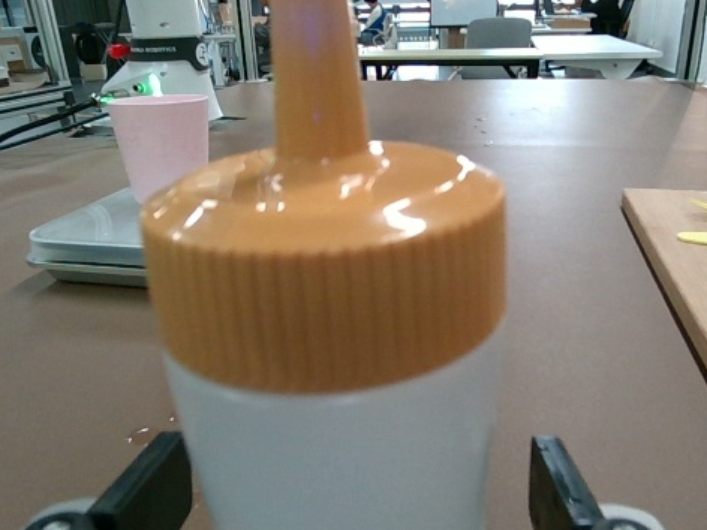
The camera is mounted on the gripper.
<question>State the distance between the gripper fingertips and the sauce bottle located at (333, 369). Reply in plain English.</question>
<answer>The sauce bottle is 9.1 centimeters away.</answer>
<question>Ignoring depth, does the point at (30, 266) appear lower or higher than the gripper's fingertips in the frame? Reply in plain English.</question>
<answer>The point at (30, 266) is higher in the frame.</answer>
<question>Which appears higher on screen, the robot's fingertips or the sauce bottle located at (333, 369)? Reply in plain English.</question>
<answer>In the picture, the sauce bottle located at (333, 369) appears higher than the robot's fingertips.</answer>
